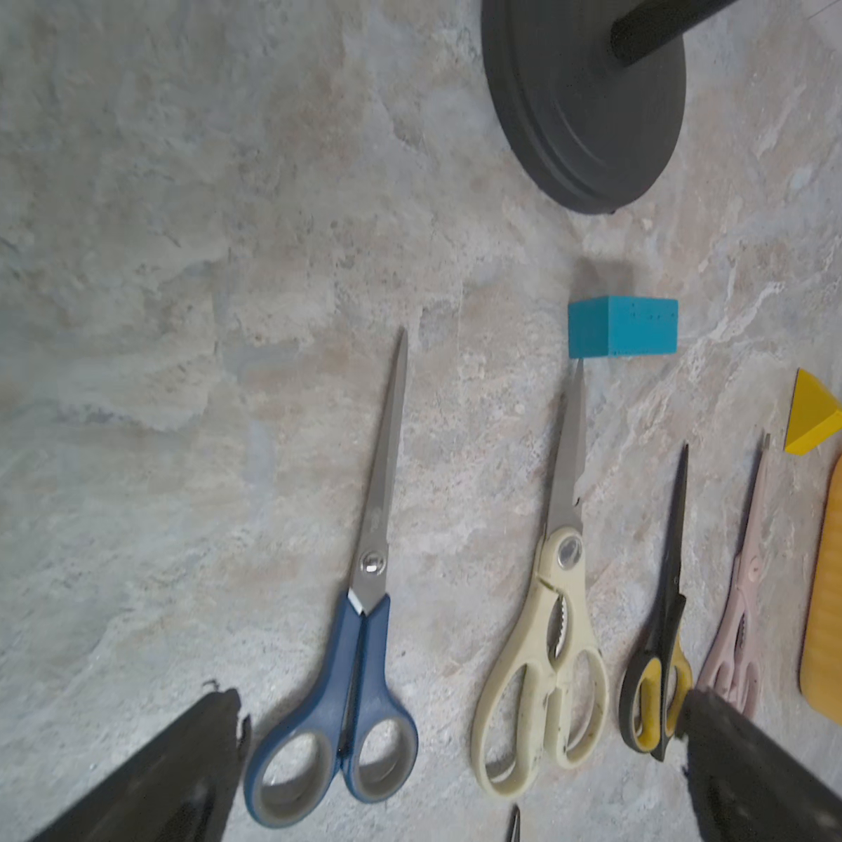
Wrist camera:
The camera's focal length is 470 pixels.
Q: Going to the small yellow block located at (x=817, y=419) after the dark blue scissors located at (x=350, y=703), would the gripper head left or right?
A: right
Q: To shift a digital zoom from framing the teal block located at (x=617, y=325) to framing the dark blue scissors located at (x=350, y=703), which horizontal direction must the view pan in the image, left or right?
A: left
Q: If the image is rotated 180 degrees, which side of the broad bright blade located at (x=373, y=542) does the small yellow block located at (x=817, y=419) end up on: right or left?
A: left
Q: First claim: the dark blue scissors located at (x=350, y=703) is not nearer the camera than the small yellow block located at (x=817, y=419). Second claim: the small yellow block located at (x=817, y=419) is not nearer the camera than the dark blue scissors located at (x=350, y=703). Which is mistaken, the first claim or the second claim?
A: the first claim
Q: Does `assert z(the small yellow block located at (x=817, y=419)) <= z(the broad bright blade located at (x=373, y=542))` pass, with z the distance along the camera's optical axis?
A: no
